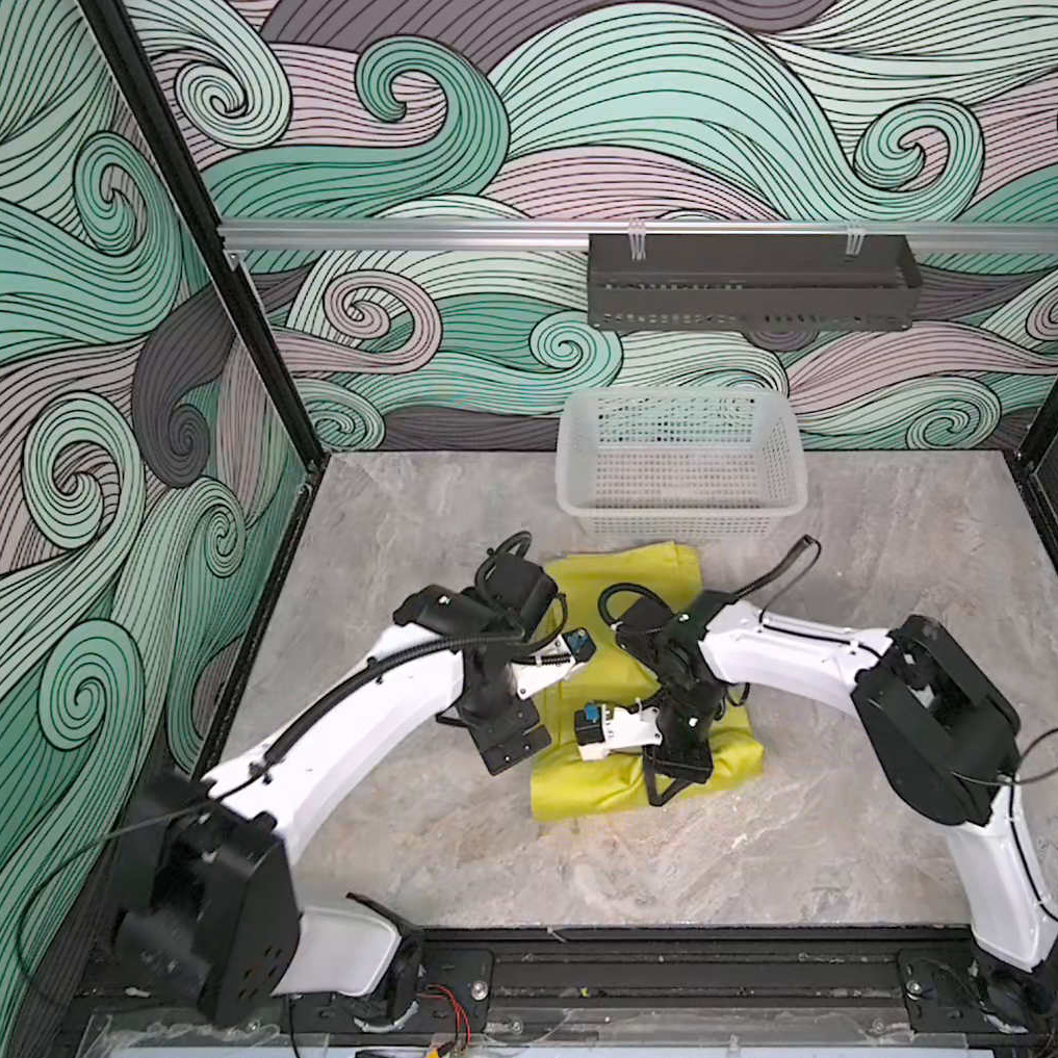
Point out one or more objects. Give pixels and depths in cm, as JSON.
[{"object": "white plastic mesh basket", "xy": [722, 459], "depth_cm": 121.5}]
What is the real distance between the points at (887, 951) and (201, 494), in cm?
96.8
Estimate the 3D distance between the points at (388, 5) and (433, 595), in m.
0.636
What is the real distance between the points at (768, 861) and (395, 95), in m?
0.958
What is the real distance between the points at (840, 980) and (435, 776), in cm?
48.9
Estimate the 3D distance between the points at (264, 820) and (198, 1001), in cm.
9.9
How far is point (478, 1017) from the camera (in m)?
0.734
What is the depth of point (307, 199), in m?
0.958
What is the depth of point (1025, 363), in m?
1.155
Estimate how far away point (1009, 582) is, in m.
1.080
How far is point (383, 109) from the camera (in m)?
0.869
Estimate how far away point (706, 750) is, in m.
0.812
